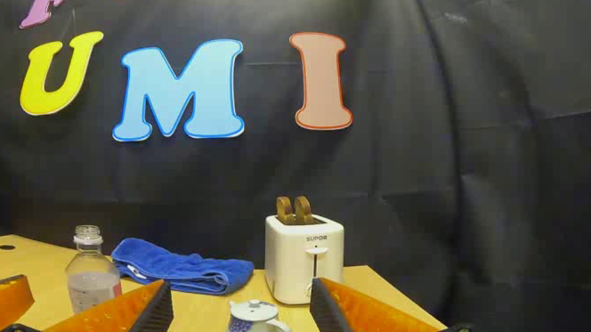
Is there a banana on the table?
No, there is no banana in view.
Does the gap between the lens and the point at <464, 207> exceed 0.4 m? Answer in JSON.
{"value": true}
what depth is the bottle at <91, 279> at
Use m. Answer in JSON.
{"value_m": 0.198}
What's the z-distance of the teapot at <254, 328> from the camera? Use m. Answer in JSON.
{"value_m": 0.284}
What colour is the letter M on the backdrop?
Light blue
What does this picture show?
A wooden-coloured table holds a bottle, a blue towel, a white toaster with bread in it and a small white and blue pot, in front of a black backdrop with colourful letters, with orange and black gripper fingers in the foreground.
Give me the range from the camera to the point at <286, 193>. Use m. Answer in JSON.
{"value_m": 0.698}
